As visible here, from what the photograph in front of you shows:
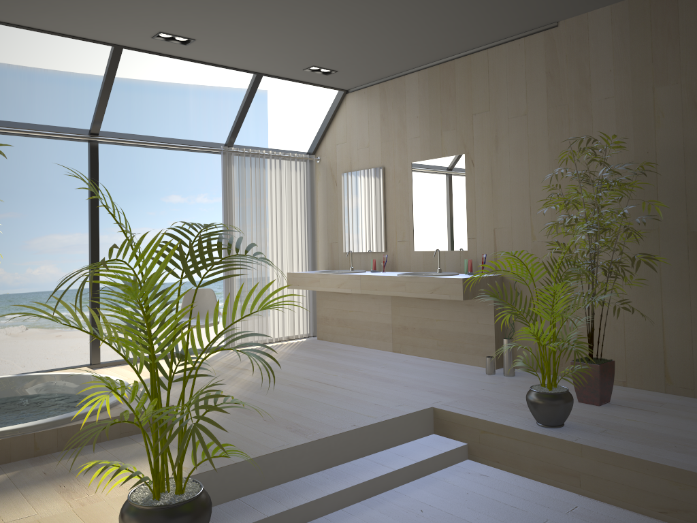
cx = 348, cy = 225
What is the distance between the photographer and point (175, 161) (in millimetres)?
16118

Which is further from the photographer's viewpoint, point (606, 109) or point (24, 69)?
point (24, 69)

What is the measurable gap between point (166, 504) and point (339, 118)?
207 inches

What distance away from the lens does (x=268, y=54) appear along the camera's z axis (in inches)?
209

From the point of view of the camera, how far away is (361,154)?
644 cm

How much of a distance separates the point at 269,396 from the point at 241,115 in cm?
306

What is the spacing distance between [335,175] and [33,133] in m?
3.04

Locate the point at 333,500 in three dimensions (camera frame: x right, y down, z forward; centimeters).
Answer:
(-8, 136, 298)

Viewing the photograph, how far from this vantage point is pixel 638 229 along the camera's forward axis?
4.22 meters

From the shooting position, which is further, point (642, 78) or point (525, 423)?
point (642, 78)

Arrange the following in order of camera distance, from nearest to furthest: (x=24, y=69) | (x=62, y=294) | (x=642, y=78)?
(x=62, y=294)
(x=642, y=78)
(x=24, y=69)

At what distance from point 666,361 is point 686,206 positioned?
1.05 meters

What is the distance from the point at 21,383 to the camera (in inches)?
172

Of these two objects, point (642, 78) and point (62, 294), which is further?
point (642, 78)

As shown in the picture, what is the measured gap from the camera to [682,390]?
4000 millimetres

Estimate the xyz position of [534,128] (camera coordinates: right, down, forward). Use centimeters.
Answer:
(150, -78, 485)

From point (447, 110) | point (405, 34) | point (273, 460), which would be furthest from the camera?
point (447, 110)

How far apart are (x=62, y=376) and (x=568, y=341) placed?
11.6ft

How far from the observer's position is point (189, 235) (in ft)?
53.1

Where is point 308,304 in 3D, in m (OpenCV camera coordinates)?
(-0.46, 0.90, 6.86)

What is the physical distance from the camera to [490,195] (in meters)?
5.18

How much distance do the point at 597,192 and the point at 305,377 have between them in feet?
8.52

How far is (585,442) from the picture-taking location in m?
3.13
